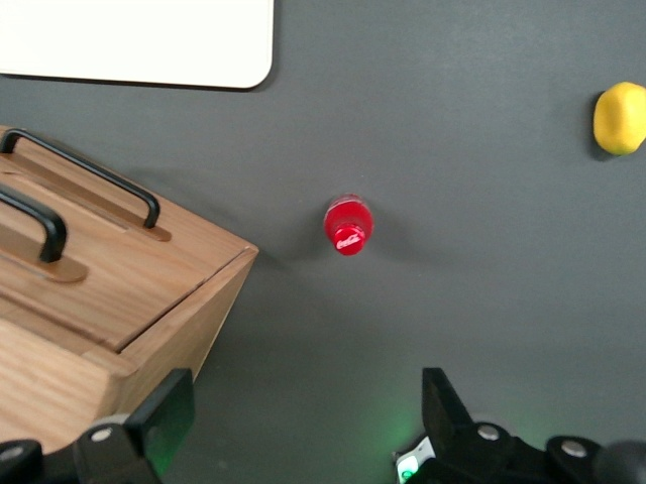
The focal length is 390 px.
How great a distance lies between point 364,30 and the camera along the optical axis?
1.530 feet

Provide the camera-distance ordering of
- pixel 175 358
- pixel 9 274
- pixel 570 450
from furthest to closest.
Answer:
1. pixel 175 358
2. pixel 9 274
3. pixel 570 450

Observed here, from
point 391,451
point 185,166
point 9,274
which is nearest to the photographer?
point 9,274

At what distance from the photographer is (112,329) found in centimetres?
22.8

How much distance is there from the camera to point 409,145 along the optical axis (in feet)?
1.62

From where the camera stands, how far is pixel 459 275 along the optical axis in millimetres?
531

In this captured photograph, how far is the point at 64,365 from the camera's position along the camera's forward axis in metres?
0.20

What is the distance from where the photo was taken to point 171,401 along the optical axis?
124 mm

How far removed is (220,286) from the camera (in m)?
0.36

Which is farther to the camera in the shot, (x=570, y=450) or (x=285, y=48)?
(x=285, y=48)

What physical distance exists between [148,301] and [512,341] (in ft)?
1.60

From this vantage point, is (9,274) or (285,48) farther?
(285,48)

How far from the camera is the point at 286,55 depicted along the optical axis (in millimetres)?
475

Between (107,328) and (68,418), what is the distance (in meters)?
0.05

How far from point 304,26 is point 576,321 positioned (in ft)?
1.76

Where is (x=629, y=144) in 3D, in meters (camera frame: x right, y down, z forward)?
(0.351, -0.114, 0.448)

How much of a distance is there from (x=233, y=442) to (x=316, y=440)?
128 mm

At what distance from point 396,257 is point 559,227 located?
0.22 m

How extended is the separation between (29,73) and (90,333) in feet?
1.47

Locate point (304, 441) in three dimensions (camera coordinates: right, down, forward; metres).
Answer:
(-0.036, 0.305, 0.593)

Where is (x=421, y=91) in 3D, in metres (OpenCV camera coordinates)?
(0.116, -0.188, 0.480)

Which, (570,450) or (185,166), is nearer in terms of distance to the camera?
(570,450)

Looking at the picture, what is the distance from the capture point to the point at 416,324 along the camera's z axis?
1.797 feet
